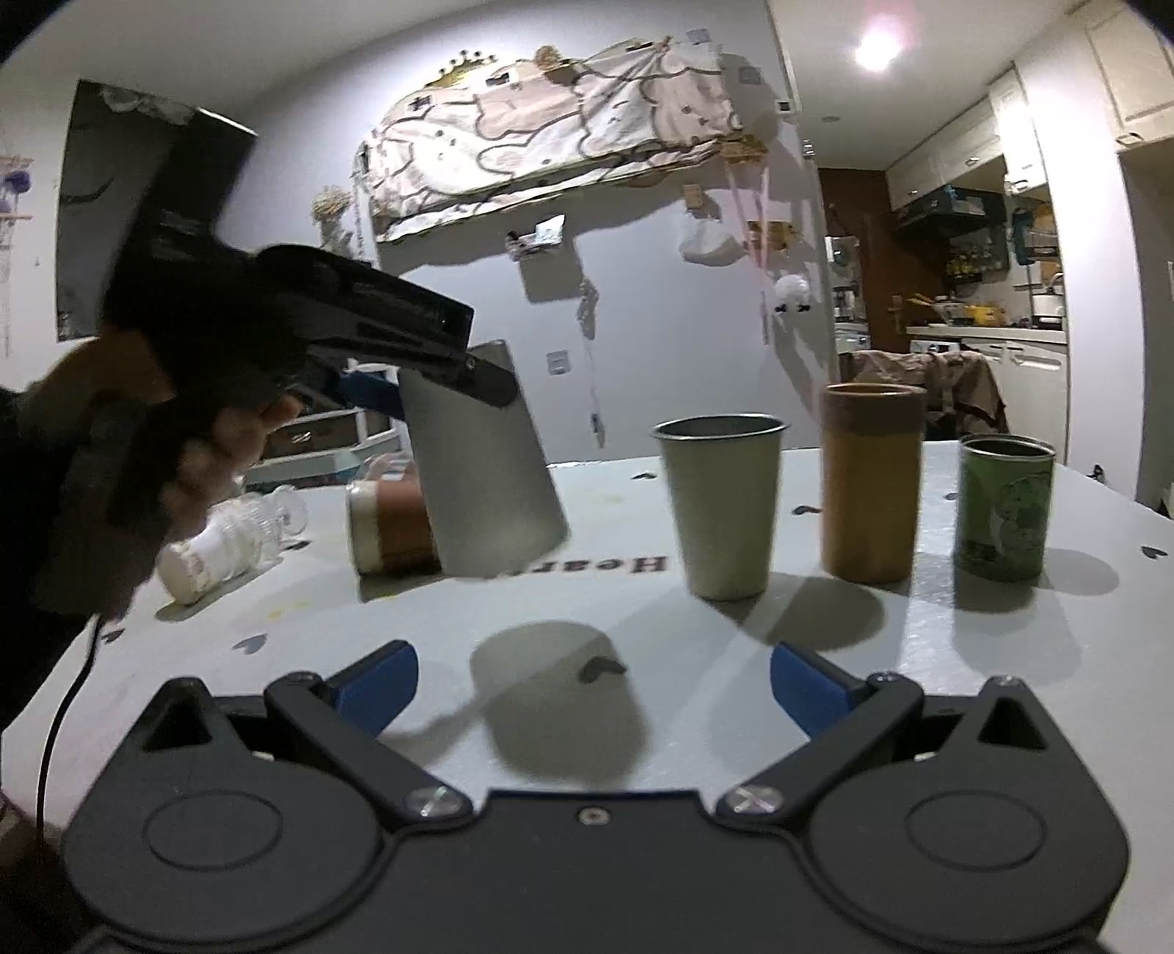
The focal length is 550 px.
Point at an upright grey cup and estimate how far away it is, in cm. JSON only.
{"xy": [723, 505], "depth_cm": 30.1}
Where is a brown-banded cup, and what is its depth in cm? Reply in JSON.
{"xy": [388, 531], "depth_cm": 39.8}
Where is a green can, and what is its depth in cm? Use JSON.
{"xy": [1004, 509], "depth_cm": 26.8}
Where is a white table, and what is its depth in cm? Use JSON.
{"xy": [734, 660], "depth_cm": 26.1}
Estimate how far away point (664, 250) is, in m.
1.16
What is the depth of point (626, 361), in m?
1.26
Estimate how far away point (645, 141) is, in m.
1.05
